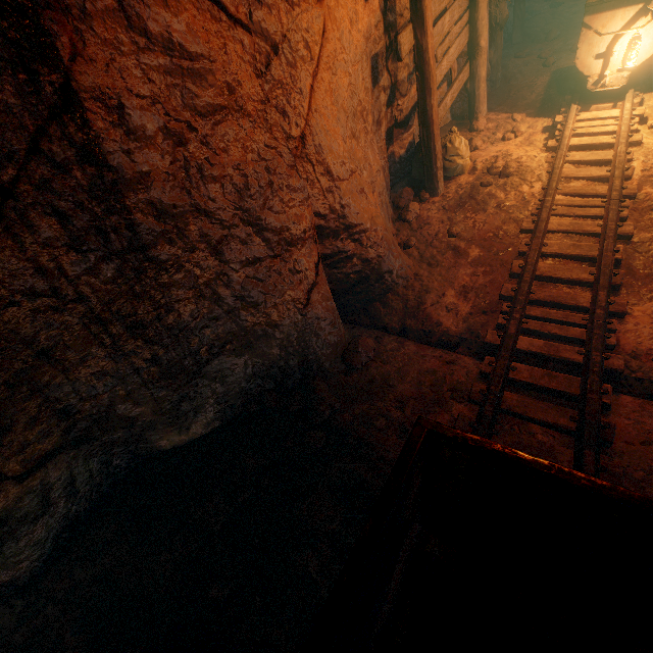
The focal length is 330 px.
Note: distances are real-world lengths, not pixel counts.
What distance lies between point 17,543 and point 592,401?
449 cm

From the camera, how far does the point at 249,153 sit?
277 centimetres

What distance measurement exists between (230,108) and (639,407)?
169 inches

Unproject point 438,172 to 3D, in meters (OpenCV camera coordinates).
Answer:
(1.83, -2.51, 5.34)

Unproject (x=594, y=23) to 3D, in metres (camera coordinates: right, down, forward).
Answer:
(3.93, -4.43, 4.79)

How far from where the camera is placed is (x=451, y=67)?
5.62 m

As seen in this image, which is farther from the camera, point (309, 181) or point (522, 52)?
point (522, 52)

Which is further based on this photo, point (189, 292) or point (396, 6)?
point (396, 6)

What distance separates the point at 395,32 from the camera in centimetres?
432

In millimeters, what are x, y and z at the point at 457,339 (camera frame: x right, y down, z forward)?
(1601, 156, 3986)

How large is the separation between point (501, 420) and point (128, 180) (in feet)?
11.4

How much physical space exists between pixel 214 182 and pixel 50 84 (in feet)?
3.49

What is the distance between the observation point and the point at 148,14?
192cm

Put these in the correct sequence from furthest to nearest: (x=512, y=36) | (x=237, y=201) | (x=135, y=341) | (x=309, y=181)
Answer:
(x=512, y=36) → (x=309, y=181) → (x=237, y=201) → (x=135, y=341)

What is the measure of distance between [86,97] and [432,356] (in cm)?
361

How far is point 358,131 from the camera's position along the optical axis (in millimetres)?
4152

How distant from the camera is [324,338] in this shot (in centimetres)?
366

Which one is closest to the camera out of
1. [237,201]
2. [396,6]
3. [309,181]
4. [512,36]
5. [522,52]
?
[237,201]

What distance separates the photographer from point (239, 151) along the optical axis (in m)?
2.71

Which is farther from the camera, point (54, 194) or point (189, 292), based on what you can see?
point (189, 292)

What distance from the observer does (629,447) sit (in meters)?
2.58

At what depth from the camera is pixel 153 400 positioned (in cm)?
286

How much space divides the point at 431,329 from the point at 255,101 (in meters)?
3.06
